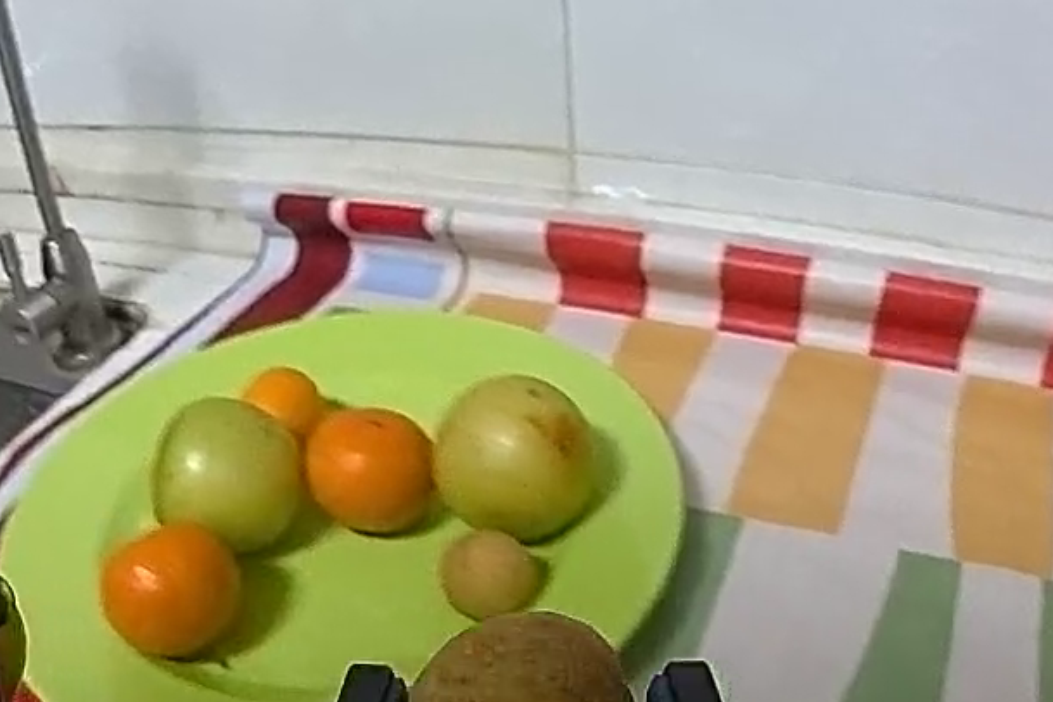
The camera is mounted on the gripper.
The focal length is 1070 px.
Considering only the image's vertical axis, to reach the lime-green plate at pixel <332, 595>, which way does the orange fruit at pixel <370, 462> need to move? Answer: down
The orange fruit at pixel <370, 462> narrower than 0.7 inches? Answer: No
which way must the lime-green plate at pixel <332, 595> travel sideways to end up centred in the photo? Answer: right
